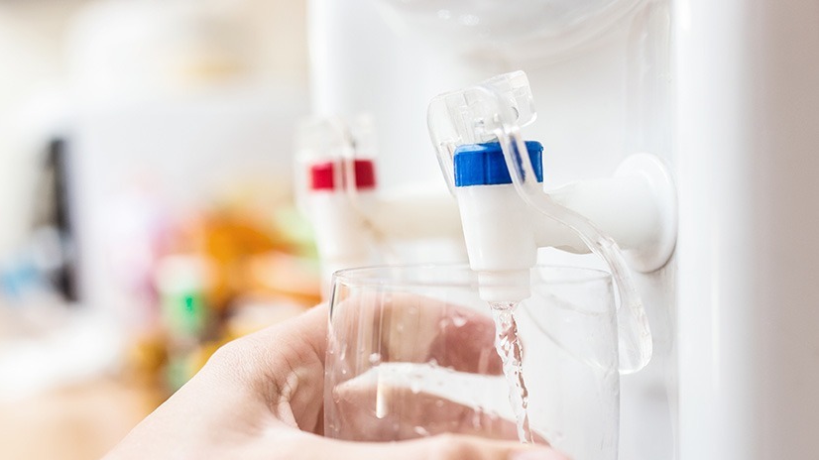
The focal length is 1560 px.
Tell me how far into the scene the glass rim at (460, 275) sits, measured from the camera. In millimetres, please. 383 millimetres.
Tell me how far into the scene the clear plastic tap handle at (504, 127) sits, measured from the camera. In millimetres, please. 337 millimetres.
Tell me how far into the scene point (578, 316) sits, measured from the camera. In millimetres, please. 356 millimetres.
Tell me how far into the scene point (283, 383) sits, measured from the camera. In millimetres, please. 390 millimetres.
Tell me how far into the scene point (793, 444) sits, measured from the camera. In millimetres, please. 335 millimetres.
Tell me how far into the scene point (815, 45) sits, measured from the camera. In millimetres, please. 325 millimetres.
